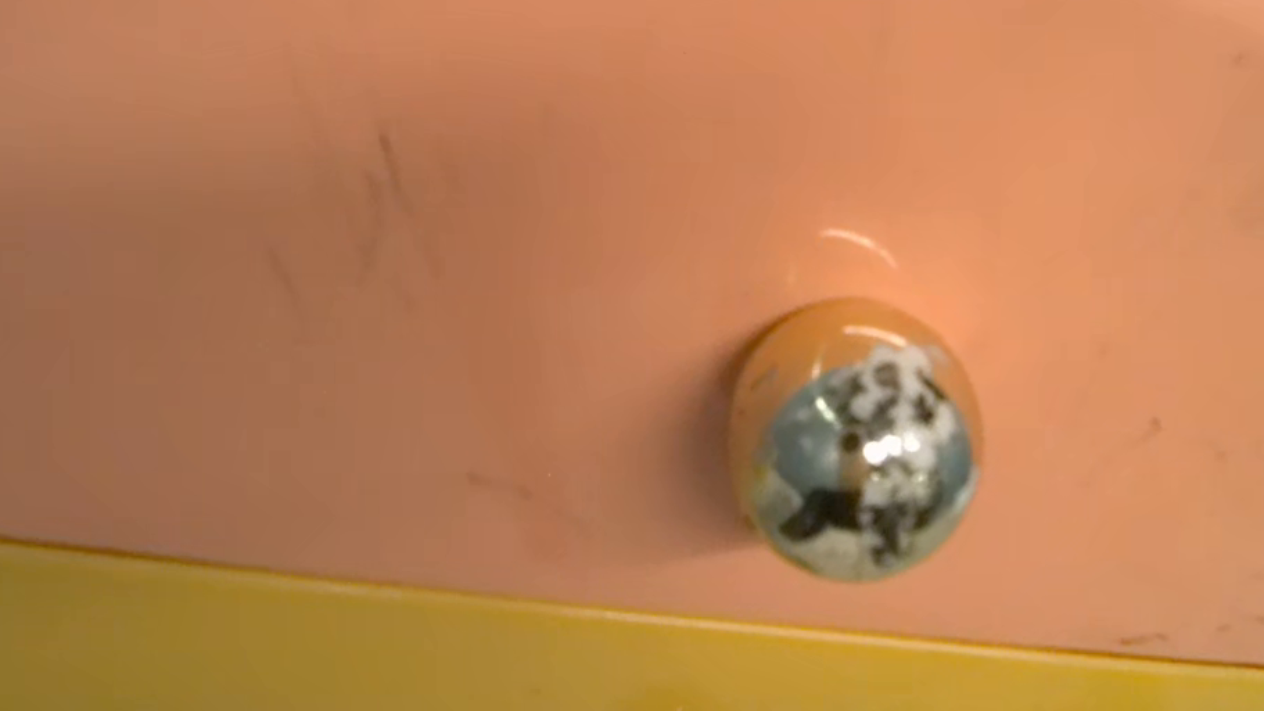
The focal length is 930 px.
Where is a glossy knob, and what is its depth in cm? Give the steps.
Position in the image: (857, 426)
Opposite edges: (731, 432), (977, 449)
Size in the image = √((977 − 731)² + (449 − 432)²) = 247 px
Actual size ≈ 2.0 cm
Distance from the camera = focal length × actual size / size in the image = 930 × 2.0 / 247 = 7.5 cm
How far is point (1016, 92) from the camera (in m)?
0.07
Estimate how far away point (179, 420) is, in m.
0.08
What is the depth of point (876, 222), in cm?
7.3
